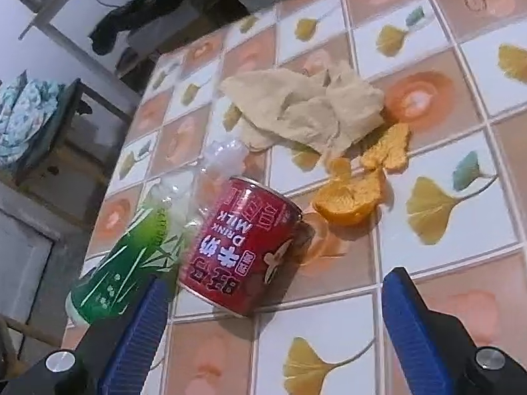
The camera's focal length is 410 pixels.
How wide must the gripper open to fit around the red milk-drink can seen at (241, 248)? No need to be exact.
6 centimetres.

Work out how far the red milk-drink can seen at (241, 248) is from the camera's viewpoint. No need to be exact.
28 centimetres.

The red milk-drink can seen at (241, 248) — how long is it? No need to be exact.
9 centimetres.

